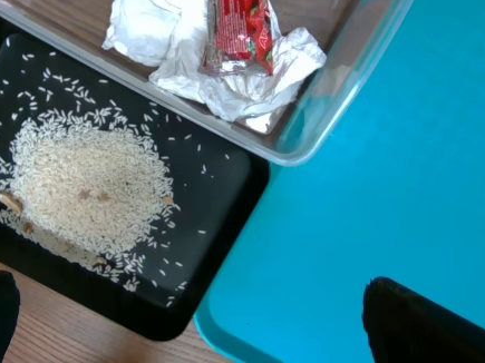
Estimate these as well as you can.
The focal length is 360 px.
horizontal and vertical gripper correction for the red wrapper located at (238,52) = right 3.3 cm, then up 2.9 cm
forward gap from the fingertips along the tool axis to the teal tray located at (413,205) = 20.0 cm
the teal tray located at (413,205) lateral offset from jaws = right 19.5 cm
the red wrapper located at (238,52) along-axis offset from the gripper tips = 20.1 cm
